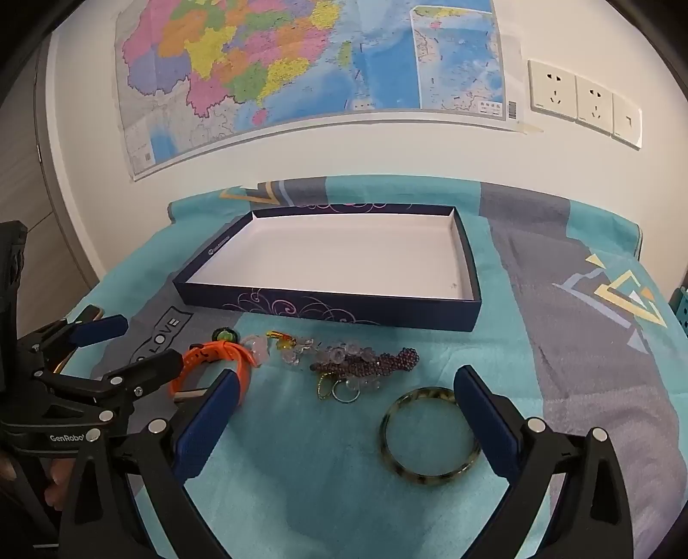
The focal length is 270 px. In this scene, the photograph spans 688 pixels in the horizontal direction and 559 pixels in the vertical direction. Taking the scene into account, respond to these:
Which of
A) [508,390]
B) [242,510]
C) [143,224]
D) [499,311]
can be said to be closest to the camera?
[242,510]

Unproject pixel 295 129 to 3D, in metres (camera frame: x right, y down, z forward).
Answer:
(-0.087, -0.290, 0.381)

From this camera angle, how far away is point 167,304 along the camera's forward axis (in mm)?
265

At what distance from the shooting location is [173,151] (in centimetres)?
45.5

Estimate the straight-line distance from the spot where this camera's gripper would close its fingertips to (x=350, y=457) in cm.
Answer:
5.5

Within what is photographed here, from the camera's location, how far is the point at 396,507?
0.104 metres

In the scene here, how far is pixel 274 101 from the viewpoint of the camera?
0.352 meters

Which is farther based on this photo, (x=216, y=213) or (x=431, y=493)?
(x=216, y=213)

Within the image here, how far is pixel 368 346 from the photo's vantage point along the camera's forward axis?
0.192 meters

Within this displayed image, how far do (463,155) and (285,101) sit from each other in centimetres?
30.7

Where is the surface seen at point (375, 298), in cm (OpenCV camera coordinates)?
(2.2, 0.0, 18.8)

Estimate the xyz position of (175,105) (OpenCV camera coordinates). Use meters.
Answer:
(-0.377, -0.426, 0.374)

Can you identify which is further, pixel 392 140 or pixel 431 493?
pixel 392 140

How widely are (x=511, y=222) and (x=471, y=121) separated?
172 millimetres

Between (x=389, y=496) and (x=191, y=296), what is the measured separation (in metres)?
0.256

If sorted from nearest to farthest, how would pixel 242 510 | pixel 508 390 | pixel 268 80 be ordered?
1. pixel 242 510
2. pixel 508 390
3. pixel 268 80

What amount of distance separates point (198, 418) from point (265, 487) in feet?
0.275

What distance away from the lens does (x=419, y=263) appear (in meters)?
0.265

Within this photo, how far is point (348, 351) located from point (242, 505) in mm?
123

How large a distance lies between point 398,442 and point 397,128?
1.330ft

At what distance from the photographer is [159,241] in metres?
0.438

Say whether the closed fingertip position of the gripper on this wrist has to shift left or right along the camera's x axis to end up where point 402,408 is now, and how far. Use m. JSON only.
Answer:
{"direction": "right", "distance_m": 0.034}

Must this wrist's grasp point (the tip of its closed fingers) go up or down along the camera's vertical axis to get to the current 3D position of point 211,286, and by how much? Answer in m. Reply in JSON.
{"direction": "up", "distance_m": 0.047}

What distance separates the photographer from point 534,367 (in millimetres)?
152

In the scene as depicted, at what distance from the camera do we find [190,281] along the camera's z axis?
264 millimetres

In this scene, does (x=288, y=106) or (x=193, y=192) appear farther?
(x=193, y=192)

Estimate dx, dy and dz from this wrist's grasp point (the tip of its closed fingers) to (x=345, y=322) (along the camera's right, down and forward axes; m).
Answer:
(-0.001, -0.016, 0.085)
